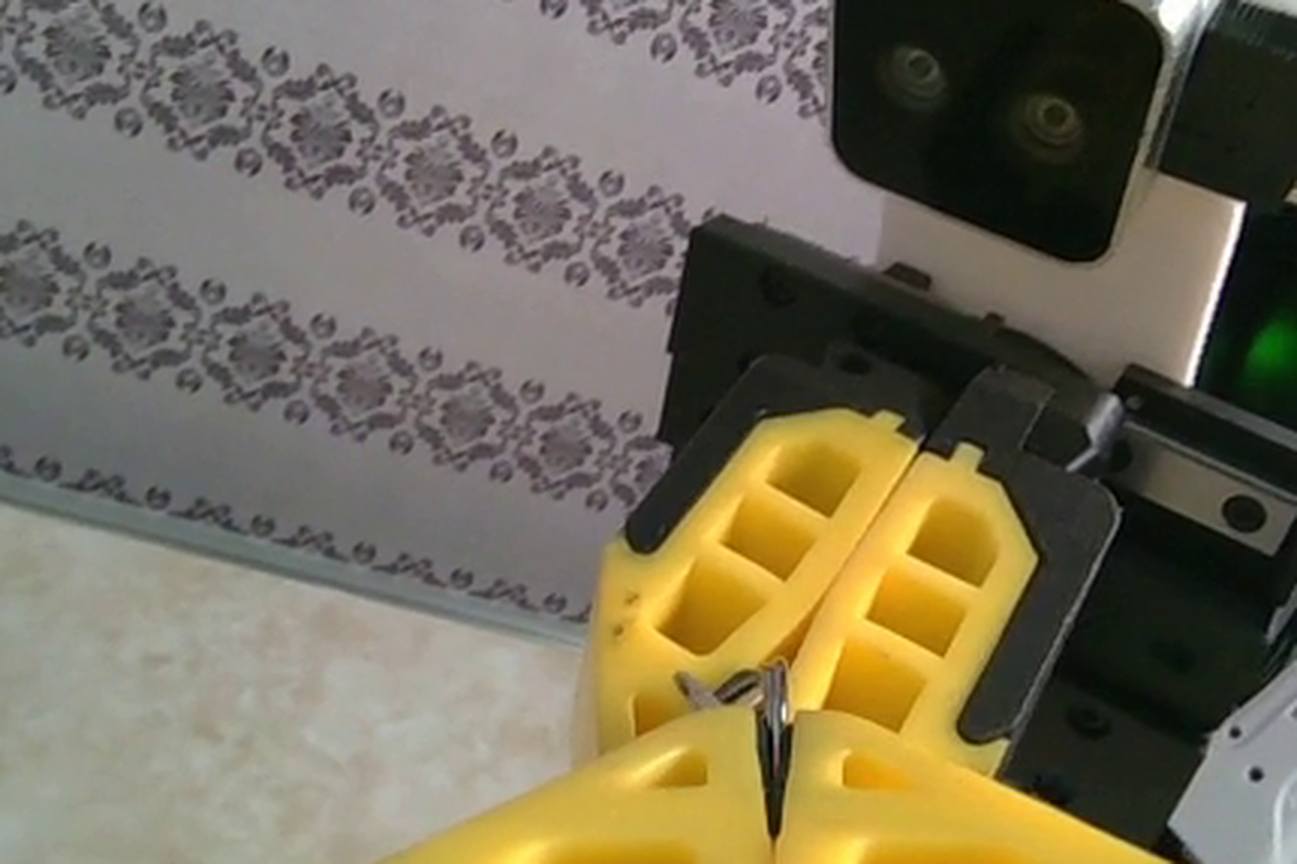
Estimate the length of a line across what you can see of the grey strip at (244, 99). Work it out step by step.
True span ≈ 6.1 cm
Edges: (223, 160), (263, 49)
Span in the image = sqrt((263 - 223)^2 + (160 - 49)^2) = 118 px
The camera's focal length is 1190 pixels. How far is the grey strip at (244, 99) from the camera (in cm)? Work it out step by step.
Distance from the camera = focal length * true span / span in the image = 1190 * 6.1 / 118 = 61.5 cm
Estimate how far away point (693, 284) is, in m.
0.19
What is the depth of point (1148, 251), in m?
0.17
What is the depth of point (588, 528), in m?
0.73
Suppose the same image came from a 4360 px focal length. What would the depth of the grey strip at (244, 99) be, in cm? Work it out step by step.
Distance from the camera = focal length * true span / span in the image = 4360 * 6.1 / 118 = 225.4 cm
